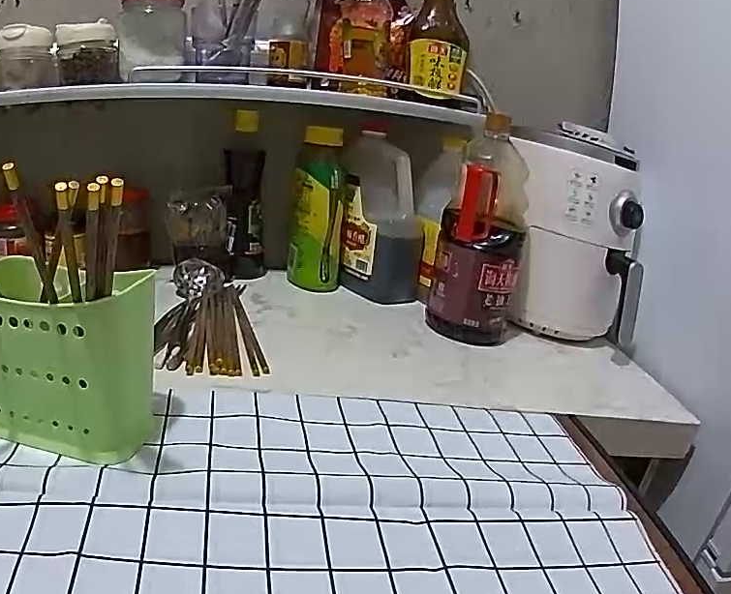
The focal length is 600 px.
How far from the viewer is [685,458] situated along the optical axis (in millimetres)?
729

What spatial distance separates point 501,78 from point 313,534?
806 millimetres

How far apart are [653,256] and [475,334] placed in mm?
335

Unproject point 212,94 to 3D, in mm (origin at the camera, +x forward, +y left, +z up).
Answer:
(720, 178, 266)

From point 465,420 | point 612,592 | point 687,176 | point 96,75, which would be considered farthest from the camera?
point 687,176

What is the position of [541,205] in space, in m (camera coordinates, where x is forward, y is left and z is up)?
(0.784, -0.241, 0.131)

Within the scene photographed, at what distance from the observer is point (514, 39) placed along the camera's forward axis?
907 millimetres

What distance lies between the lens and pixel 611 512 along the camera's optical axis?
0.454 meters

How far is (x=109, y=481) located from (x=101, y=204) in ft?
0.641

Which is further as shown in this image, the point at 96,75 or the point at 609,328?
the point at 609,328

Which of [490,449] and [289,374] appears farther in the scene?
[289,374]

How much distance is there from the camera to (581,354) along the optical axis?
32.55 inches

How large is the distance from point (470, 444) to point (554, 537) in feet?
0.433

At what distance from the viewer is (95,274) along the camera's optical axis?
0.354 meters

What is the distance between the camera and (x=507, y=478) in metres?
0.477

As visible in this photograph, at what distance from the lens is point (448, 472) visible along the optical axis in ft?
1.521

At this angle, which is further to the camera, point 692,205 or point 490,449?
point 692,205

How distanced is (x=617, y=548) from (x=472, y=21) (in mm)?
784

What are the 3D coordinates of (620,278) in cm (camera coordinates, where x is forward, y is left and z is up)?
(82.7, -37.6, 4.6)

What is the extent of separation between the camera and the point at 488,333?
2.523 ft

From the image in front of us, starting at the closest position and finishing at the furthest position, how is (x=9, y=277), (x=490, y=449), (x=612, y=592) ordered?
(x=612, y=592)
(x=9, y=277)
(x=490, y=449)

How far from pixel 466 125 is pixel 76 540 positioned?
0.706 metres

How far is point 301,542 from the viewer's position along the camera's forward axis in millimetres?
359
